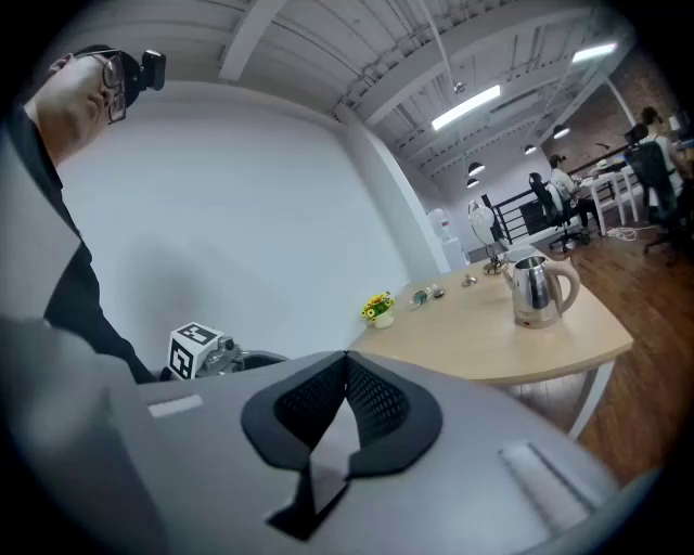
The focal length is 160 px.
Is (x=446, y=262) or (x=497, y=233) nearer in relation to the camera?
(x=446, y=262)

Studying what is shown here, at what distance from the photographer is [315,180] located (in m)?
1.05

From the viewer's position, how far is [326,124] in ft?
4.57

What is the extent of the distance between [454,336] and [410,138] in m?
3.80

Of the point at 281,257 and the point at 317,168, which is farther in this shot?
the point at 317,168

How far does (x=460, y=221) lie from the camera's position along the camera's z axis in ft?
15.44

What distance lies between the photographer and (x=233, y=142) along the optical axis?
0.68m

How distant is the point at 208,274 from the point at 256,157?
73.8 centimetres

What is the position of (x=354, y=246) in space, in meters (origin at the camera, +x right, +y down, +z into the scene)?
(0.041, -0.186, 1.101)

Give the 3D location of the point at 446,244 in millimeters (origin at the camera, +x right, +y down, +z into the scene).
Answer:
(1263, -380, 1909)

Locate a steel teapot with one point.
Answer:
[540,287]

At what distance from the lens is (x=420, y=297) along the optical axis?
34.54 inches

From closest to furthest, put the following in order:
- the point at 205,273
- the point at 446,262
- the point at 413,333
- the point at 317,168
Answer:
the point at 205,273
the point at 413,333
the point at 317,168
the point at 446,262

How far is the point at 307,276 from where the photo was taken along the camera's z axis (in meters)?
0.79

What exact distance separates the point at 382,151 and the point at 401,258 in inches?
48.49

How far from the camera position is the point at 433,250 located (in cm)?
151.6

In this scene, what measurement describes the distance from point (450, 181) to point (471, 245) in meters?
2.24

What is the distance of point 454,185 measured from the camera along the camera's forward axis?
14.687 ft
